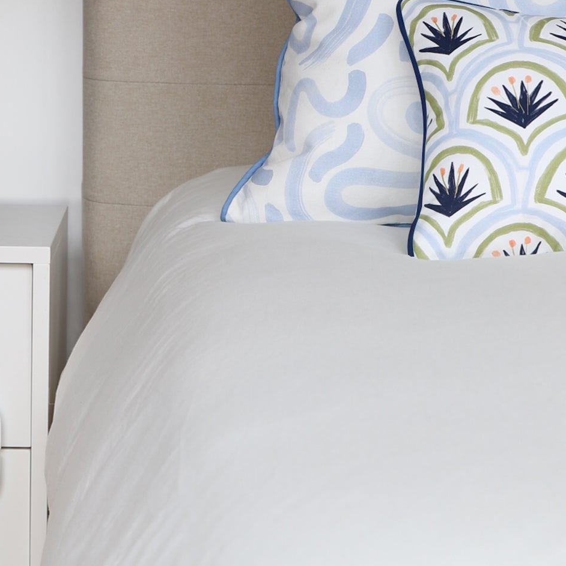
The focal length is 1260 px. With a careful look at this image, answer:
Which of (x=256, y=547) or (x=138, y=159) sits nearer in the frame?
(x=256, y=547)

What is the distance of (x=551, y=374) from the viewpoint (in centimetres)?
66

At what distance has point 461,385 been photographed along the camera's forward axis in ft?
2.12

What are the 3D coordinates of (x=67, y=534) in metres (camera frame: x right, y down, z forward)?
(-0.13, 0.16, 0.79)

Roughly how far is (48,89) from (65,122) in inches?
2.1

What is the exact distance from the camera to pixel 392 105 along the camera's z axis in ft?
3.87

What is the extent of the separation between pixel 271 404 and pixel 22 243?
2.71 feet

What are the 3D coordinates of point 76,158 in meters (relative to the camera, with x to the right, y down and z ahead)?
(-0.29, -0.18, 1.77)

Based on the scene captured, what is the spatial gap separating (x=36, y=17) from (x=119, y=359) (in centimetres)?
91

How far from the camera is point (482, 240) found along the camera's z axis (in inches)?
41.2

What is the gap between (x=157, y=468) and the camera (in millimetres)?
668

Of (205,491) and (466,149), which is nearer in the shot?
(205,491)

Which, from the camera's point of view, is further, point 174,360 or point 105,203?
point 105,203

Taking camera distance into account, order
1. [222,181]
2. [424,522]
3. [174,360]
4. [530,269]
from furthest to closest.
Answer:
[222,181], [530,269], [174,360], [424,522]

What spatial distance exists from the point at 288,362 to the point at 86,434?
11.2 inches

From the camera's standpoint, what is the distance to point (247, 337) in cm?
76

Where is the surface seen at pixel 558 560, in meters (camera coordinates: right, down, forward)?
(0.10, 0.10, 0.47)

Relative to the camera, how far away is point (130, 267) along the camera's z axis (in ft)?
4.29

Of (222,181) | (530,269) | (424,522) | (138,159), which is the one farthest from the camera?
(138,159)

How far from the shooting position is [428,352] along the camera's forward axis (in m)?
0.70

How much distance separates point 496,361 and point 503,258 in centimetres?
35

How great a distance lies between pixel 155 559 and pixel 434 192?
1.79 feet

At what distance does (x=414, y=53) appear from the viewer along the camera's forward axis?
1.12 meters
